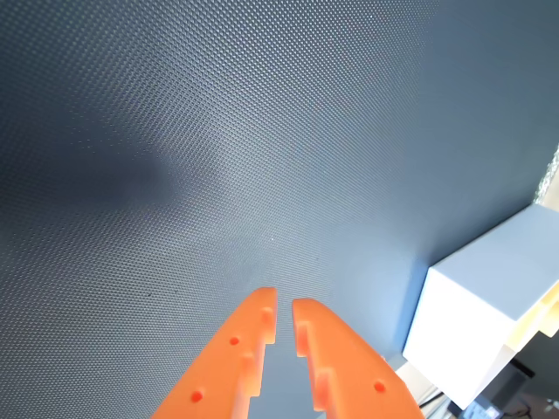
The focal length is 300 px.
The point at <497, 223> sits 42.4 cm from the camera.
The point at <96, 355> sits 17.7 cm from the camera.
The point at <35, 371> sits 16.1 cm from the camera.
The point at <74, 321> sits 16.0 cm from the camera.
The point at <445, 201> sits 31.5 cm from the camera.
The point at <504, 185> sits 38.0 cm from the camera.
